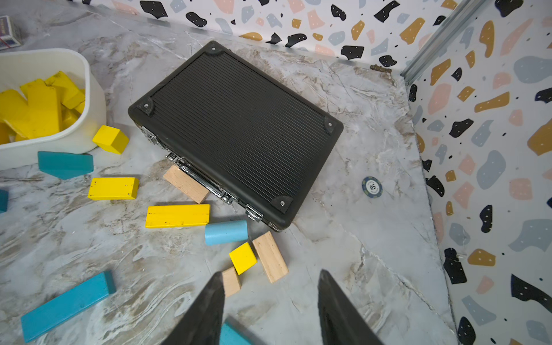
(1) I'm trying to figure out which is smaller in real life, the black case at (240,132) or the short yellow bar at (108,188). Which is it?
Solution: the short yellow bar
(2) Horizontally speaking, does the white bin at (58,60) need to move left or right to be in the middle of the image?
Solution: right
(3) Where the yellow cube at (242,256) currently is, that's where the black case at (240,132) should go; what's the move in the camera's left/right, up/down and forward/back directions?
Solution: right 0.8 centimetres / down 16.8 centimetres / back 3.5 centimetres
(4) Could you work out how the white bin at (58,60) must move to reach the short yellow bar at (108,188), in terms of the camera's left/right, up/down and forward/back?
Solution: right 10.5 centimetres / down 19.6 centimetres / back 2.6 centimetres
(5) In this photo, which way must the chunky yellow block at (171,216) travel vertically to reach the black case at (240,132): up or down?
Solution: up
